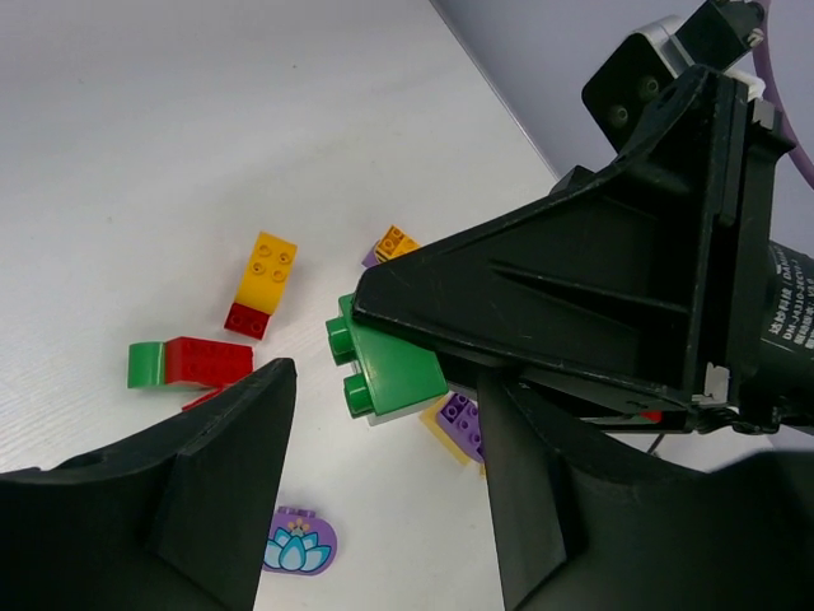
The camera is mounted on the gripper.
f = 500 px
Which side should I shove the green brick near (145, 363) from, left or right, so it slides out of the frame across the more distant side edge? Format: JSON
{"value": "left"}
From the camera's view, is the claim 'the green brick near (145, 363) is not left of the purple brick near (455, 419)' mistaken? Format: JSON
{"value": "yes"}
